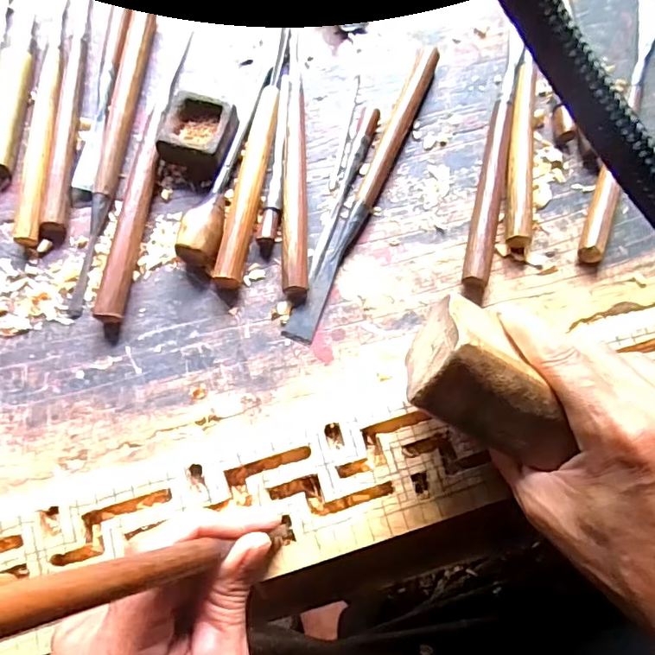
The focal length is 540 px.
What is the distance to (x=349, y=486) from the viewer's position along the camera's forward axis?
12.12 inches

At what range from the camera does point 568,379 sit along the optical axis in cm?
24.7

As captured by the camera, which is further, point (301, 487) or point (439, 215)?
point (439, 215)

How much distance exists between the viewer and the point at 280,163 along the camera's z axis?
1.302 ft

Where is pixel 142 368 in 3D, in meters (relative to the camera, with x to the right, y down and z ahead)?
(-0.122, 0.027, 0.355)

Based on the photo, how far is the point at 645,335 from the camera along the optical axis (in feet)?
1.115

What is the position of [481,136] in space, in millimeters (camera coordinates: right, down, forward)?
(119, -148, 418)

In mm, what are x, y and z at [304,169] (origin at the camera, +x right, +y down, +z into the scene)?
(-17, -116, 396)

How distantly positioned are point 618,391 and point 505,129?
237 millimetres

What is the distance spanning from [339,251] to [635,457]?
22.2cm

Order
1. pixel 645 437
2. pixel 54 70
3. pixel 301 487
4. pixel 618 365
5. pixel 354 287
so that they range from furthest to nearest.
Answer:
pixel 54 70 → pixel 354 287 → pixel 301 487 → pixel 618 365 → pixel 645 437

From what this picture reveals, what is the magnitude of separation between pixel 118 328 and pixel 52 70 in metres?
0.215

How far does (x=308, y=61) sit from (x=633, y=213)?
277mm

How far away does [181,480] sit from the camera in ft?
1.003

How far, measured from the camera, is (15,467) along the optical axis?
332 millimetres

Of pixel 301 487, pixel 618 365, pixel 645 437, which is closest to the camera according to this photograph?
pixel 645 437

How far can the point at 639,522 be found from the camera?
0.230m

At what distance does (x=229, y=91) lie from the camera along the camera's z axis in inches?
16.35

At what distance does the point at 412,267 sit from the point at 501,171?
0.332 ft

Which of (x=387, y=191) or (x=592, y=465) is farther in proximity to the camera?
(x=387, y=191)

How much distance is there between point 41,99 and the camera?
0.402 metres

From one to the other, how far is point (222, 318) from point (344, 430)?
11.7 centimetres

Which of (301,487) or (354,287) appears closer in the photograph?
(301,487)
